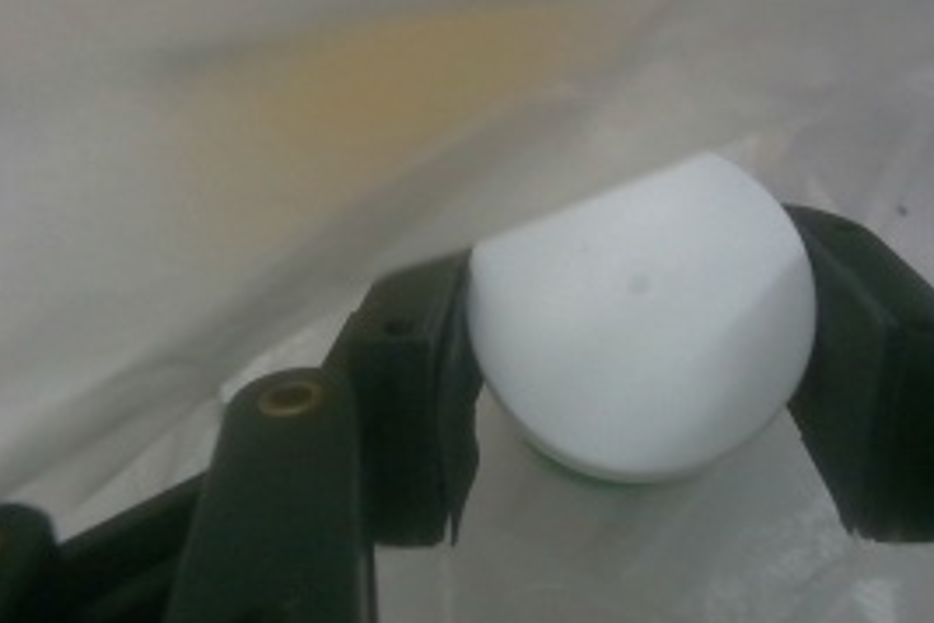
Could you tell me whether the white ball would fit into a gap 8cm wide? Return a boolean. True
